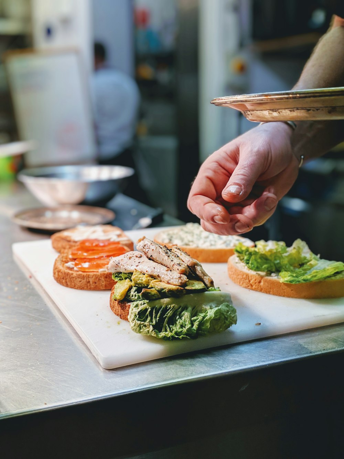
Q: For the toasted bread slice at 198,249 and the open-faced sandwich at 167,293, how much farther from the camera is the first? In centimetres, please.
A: 21.4
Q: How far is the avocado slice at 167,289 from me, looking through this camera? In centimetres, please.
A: 73.0
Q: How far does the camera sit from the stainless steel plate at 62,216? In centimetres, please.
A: 120.2
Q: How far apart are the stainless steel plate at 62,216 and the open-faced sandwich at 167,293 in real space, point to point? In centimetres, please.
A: 50.8
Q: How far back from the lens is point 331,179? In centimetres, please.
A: 170.2
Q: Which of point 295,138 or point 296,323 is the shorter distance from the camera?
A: point 296,323
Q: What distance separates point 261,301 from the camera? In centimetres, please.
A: 81.9
